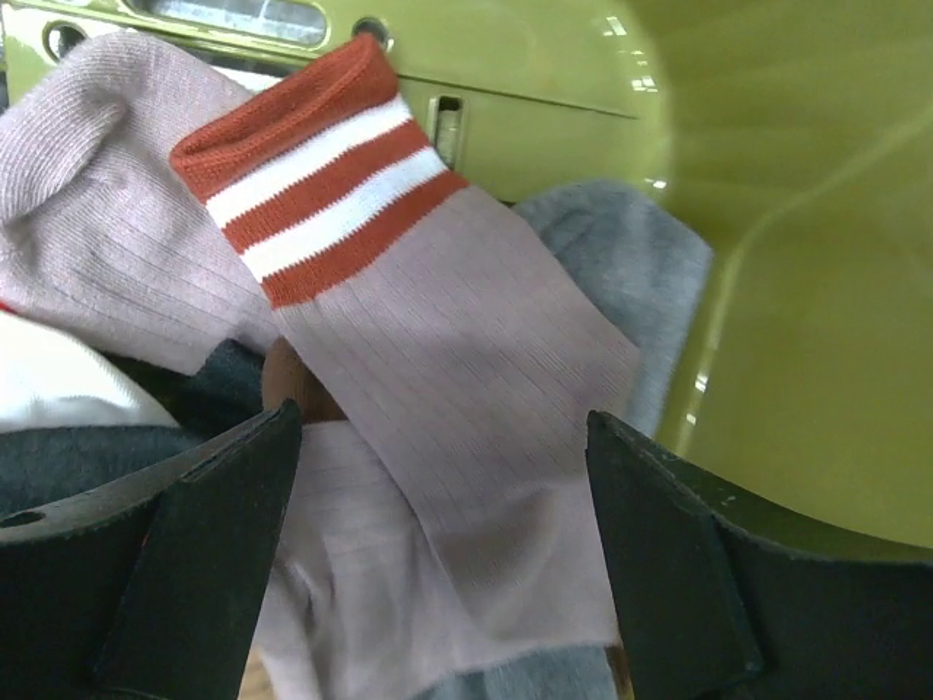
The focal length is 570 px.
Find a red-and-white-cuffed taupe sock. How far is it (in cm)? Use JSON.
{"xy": [452, 339], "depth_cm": 15.8}
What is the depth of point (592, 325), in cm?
16.7
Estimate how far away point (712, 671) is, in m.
0.07
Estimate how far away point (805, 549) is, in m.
0.06
